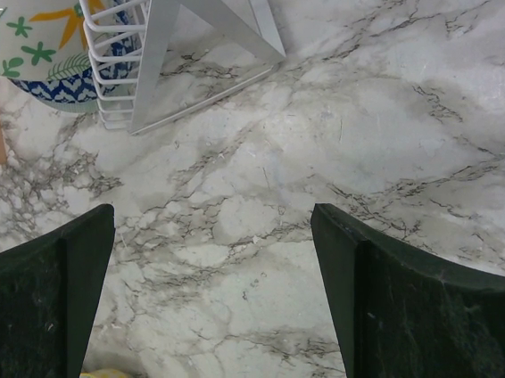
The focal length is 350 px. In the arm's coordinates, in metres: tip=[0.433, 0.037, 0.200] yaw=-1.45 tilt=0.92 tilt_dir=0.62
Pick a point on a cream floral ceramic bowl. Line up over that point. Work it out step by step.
Cream floral ceramic bowl: pixel (12, 14)
Spot straight below the gripper: (330, 167)
Error right in the image ≈ -0.133 m
Error up in the image ≈ 0.099 m
Image right, in the arm's axes = (cos(yaw), sin(yaw)) = (cos(-1.45), sin(-1.45)) = (0.121, -0.993)
Image up, in the arm's axes = (-sin(yaw), cos(yaw)) = (0.993, 0.121)
Move = error right × image right + error up × image up = -0.133 × (0.121, -0.993) + 0.099 × (0.993, 0.121) = (0.082, 0.144) m
Goal = tip + move = (0.433, 0.037) + (0.082, 0.144) = (0.515, 0.181) m
Length of the move = √(0.082² + 0.144²) = 0.166 m
Lined up already (within 0.02 m)? 0.166 ≥ 0.02, so no
